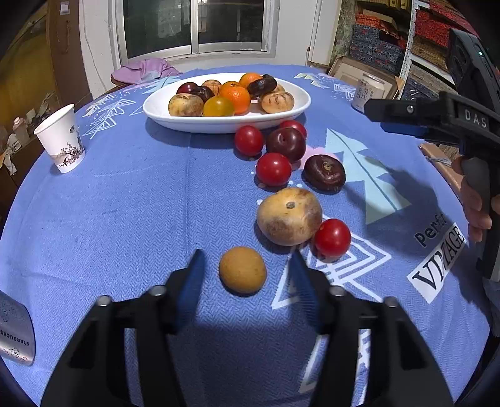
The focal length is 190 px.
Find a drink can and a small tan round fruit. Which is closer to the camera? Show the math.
Drink can: pixel (367, 93), depth: about 29.5 cm
Small tan round fruit: pixel (242, 270), depth: about 10.0 cm
Comparison: 10.0 < 29.5
Closer: small tan round fruit
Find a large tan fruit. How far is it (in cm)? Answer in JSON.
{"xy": [288, 215], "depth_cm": 11.7}
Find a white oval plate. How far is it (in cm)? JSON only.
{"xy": [162, 117], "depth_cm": 18.2}
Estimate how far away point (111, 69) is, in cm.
80.6
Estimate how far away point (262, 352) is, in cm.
8.8
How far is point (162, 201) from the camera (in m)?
0.156
